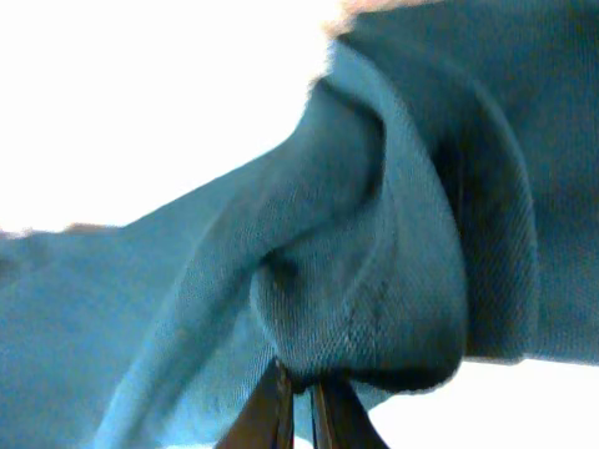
> Give me the depth of the spot at pixel (519, 386). In centimetres, please. Digits only.
15.3
> Find the distance between the spot at pixel (393, 429) and the camera. In centimetres, please. Digits only.
19.4
> The spot at pixel (20, 222) is how far from the camera? In centimetres, please. Digits only.
41.6
